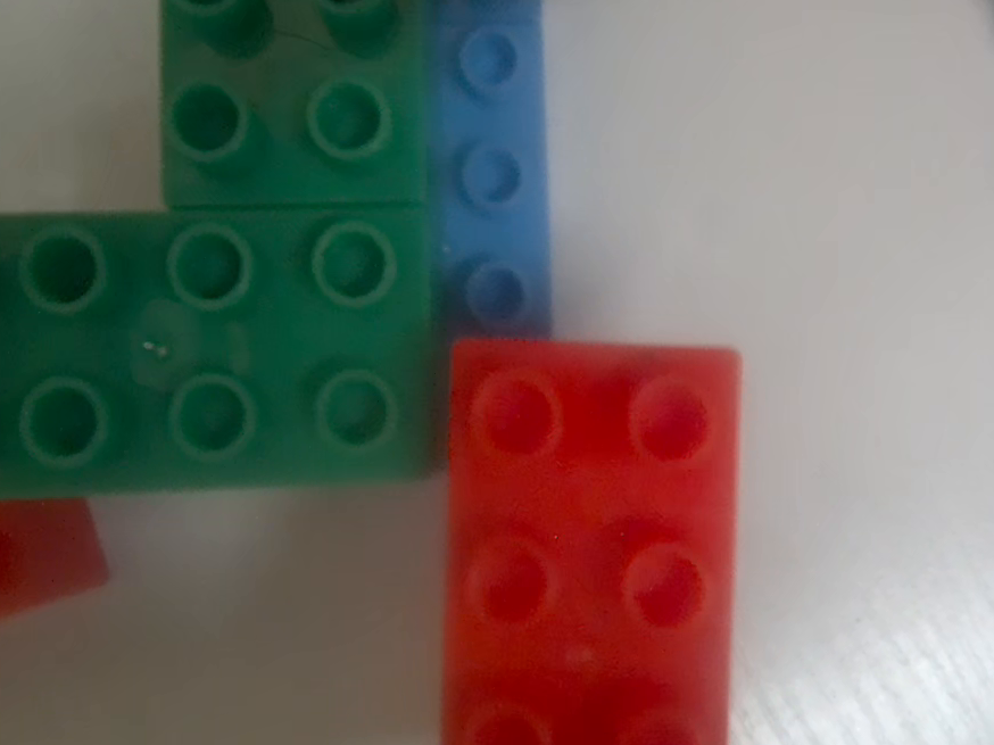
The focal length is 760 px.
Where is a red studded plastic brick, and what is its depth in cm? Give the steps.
Location: (587, 435)
Edge pixels: (446, 648), (727, 657)
Size in pixels = sqrt((727 - 446)^2 + (657 - 648)^2) = 281 px
Physical size: about 3.1 cm
Depth = focal length * physical size / size in pixels = 760 * 3.1 / 281 = 8.4 cm
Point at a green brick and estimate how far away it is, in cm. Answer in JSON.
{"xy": [101, 354], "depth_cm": 8.9}
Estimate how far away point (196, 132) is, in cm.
9.3
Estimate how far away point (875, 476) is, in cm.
13.3
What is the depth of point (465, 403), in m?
0.084
